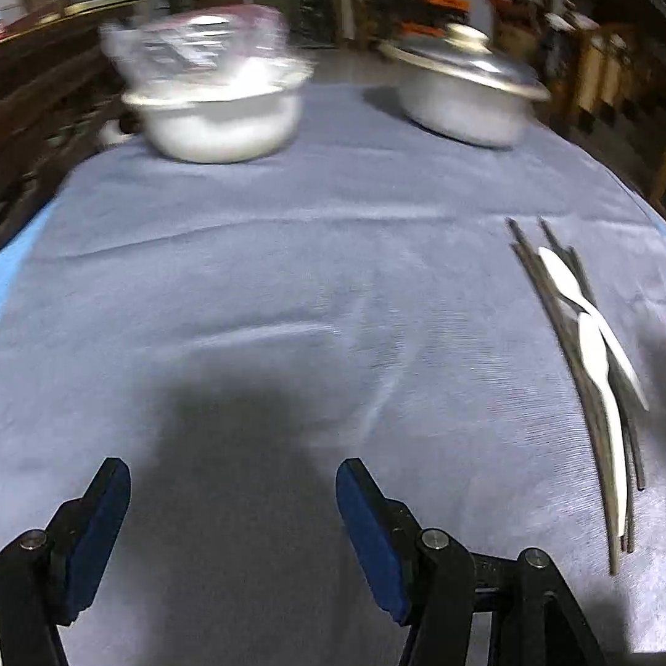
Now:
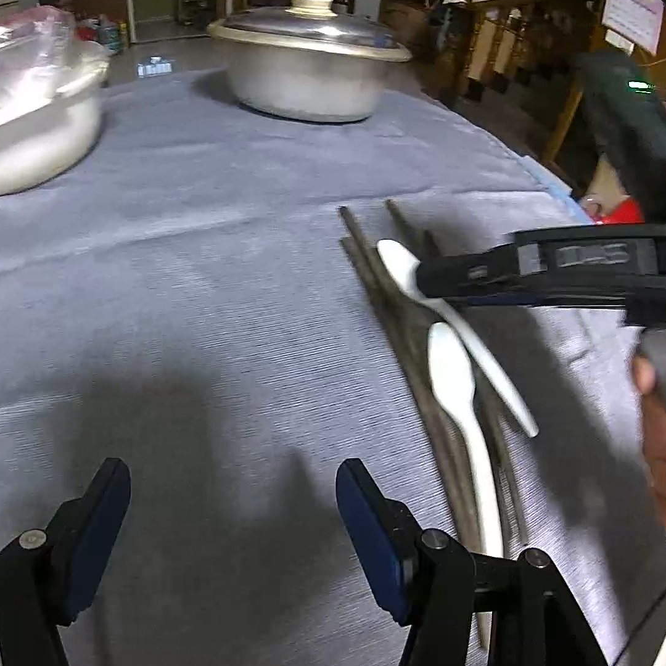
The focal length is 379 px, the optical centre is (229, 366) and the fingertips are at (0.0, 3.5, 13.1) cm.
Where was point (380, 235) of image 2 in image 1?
[540, 245]
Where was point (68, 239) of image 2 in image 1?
[291, 207]
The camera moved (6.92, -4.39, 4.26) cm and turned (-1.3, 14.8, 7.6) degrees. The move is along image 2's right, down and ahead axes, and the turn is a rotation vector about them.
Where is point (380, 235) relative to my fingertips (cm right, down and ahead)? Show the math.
Same point in image 1: (540, 245)
Lens distortion: too large to triangulate
Estimated depth ≈ 23.0 cm
Right of the camera ≈ 10.2 cm
Down from the camera ≈ -8.9 cm
Offset = (right, down, depth) − fingertips = (10.2, -8.9, 23.0) − (0.0, 3.5, 13.1) = (10.2, -12.4, 9.9) cm
If I closed now, would that point be between the fingertips? no
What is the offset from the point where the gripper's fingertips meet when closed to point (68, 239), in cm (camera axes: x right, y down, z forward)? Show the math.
Same point in image 1: (291, 207)
Lens distortion: too large to triangulate
Estimated depth ≈ 22.8 cm
Right of the camera ≈ -10.8 cm
Down from the camera ≈ -8.6 cm
Offset = (right, down, depth) − fingertips = (-10.8, -8.6, 22.8) − (0.0, 3.5, 13.1) = (-10.8, -12.1, 9.7) cm
If I closed now, would that point be between the fingertips? no
